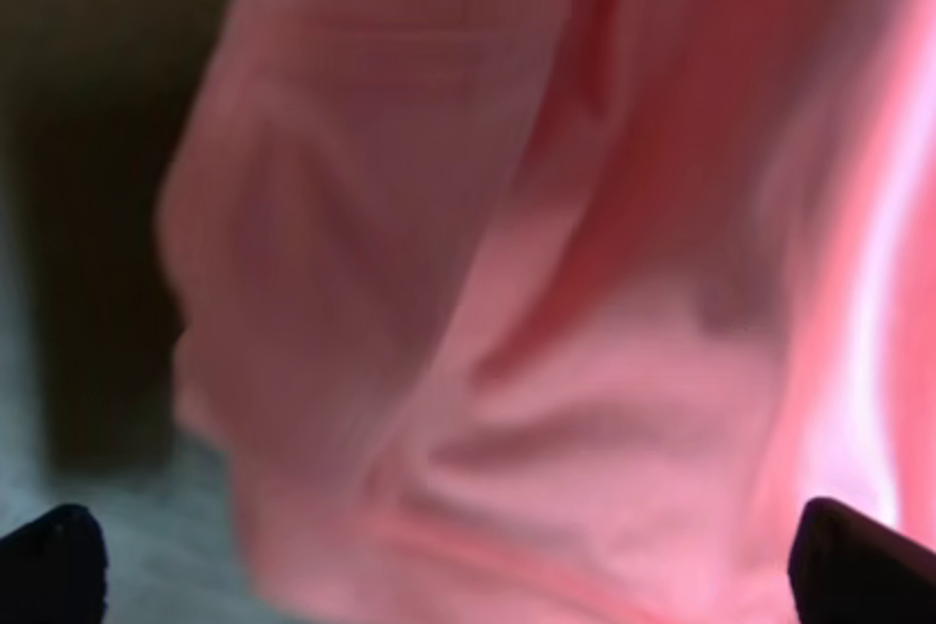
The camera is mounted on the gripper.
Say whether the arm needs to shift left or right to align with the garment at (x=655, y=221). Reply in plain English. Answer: To bring the tool in line with the garment at (x=655, y=221), nudge it right.
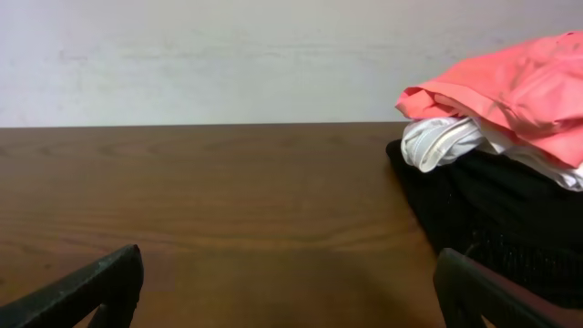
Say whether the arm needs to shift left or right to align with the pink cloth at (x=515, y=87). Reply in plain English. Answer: To bring the tool in line with the pink cloth at (x=515, y=87), nudge it right.
